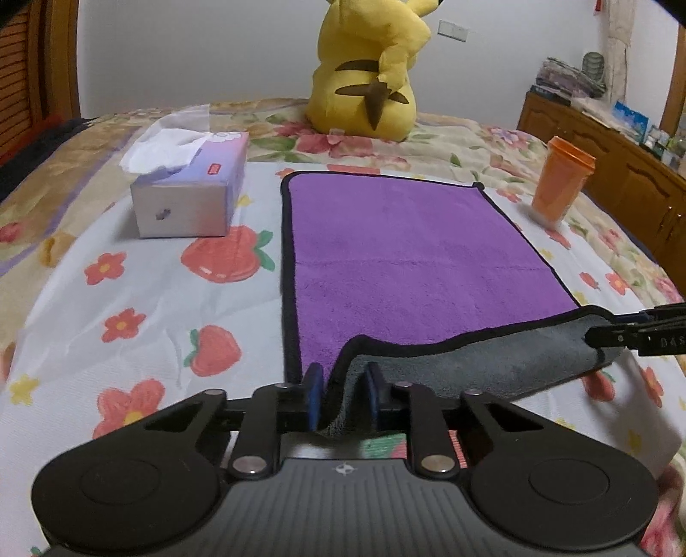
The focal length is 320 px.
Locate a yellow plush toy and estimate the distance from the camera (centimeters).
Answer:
(369,69), 51.6 centimeters

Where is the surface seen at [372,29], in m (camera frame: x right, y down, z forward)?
(0.048, -0.505, 0.440)

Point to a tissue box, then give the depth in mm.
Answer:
(189, 189), 231 mm

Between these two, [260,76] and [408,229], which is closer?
[408,229]

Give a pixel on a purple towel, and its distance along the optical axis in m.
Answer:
(407, 257), 0.280 m

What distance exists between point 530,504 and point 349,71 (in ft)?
2.263

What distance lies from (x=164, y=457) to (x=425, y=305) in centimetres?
21.0

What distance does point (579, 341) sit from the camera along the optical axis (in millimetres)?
215

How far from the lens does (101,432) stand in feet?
0.414

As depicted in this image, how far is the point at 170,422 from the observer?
0.250ft

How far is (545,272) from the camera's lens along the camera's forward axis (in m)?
0.310

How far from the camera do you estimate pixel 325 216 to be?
1.012 feet

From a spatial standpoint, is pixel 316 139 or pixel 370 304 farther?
pixel 316 139

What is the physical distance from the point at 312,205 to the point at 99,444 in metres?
0.302

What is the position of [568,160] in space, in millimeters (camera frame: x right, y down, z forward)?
(311, -193, 338)

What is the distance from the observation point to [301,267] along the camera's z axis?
0.246 metres

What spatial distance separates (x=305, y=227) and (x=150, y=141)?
0.183 m

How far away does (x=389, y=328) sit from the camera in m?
0.216

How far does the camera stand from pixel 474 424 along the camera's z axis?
79 mm

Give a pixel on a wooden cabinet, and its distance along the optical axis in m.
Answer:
(609,180), 1.041 m

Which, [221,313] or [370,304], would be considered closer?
[221,313]
